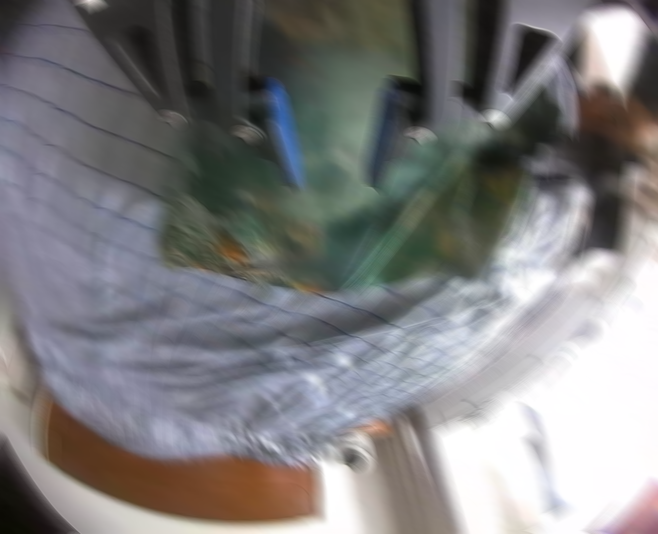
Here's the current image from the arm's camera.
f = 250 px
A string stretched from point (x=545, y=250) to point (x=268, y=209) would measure 561 millimetres.
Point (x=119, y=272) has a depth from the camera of 295 millimetres.
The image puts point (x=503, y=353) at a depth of 1521 millimetres.
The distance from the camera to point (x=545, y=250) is 410 millimetres.
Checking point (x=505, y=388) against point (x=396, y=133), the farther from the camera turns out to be point (x=505, y=388).
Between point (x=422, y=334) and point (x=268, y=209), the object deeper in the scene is point (x=422, y=334).
